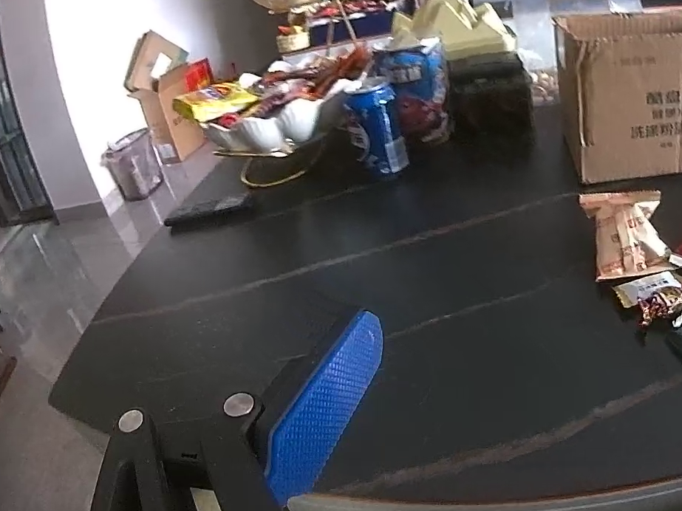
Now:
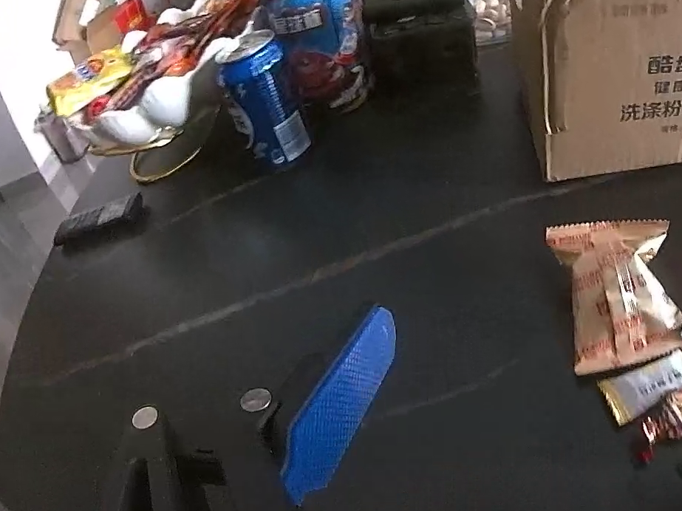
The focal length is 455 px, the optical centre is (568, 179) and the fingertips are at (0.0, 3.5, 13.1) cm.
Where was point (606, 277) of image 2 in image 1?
[617, 218]
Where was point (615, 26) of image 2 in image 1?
[623, 73]
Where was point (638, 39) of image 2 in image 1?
[639, 81]
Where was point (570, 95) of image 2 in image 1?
[597, 120]
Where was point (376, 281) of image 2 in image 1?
[459, 240]
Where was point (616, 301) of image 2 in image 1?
[623, 233]
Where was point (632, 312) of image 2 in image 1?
[634, 241]
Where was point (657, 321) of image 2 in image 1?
[652, 250]
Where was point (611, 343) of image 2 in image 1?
[621, 263]
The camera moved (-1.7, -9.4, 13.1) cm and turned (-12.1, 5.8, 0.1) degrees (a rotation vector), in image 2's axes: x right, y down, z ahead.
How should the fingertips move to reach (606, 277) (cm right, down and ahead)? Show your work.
Match in image 1: (617, 218)
Lens distortion: small
Without the rotation = (617, 218) rotated by (12.1, -5.8, -0.1) degrees = (571, 121)
Disparity in y = 121 − 277 = -156 px
Pixels from centre = 121 − 179 = -58 px
Depth = (focal length × move down − pixels from centre × move ahead) / disparity = (455 × (-9.4) − (-58) × 13.1) / (-156) = (-4277 − (-759.8)) / (-156) = -3517.2 / (-156) = 22.5 cm
Right of the camera = (x − centre x) × depth / focal length = (606 − 568) × 22.5 / 455 = 1.9 cm
Down from the camera = (y − centre y) × depth / focal length = (277 − 179) × 22.5 / 455 = 4.8 cm
From the fingertips = (right, down, depth) − fingertips = (1.9, 4.8, 22.5) − (0.0, 3.5, 13.1) = (1.9, 1.3, 9.4) cm
If I closed now, would that point be between the fingertips? no
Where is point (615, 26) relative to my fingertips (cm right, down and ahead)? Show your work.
Match in image 1: (623, 73)
Lens distortion: small
Without the rotation = (623, 73) rotated by (12.1, -5.8, -0.1) degrees = (579, -34)
Disparity in y = -34 − 26 = -60 px
Pixels from centre = -34 − 179 = -213 px
Depth = (focal length × move down − pixels from centre × move ahead) / disparity = (455 × (-9.4) − (-213) × 13.1) / (-60) = (-4277 − (-2790.3)) / (-60) = -1486.7 / (-60) = 24.8 cm
Right of the camera ≈ 2.7 cm
Down from the camera ≈ -8.7 cm
From the fingertips = (right, down, depth) − fingertips = (2.7, -8.7, 24.8) − (0.0, 3.5, 13.1) = (2.7, -12.2, 11.7) cm
If I closed now, would that point be between the fingertips? no
